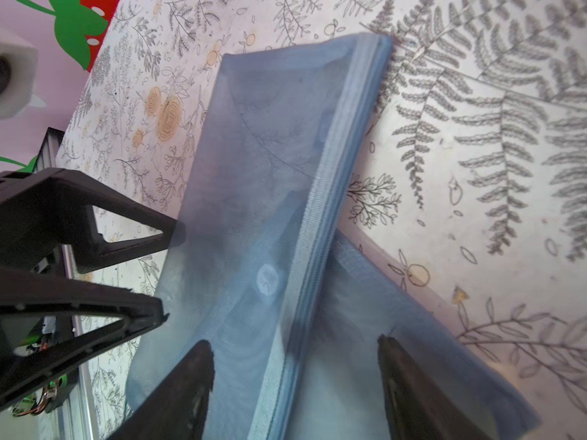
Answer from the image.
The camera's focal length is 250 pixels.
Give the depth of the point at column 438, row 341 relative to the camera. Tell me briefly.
Along the camera's viewing axis, the point at column 438, row 341 is 9.5 centimeters out.

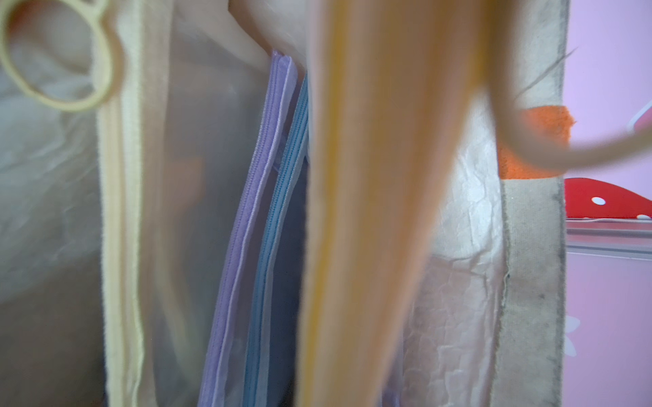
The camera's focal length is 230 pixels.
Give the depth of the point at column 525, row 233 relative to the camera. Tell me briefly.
Along the camera's viewing axis, the point at column 525, row 233 is 15.1 centimeters out.

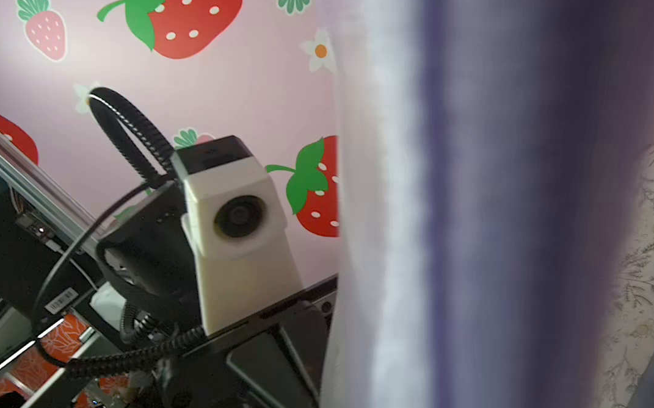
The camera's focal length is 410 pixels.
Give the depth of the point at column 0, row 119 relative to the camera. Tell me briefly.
Along the camera's viewing axis, the point at column 0, row 119 is 78.5 centimeters out.

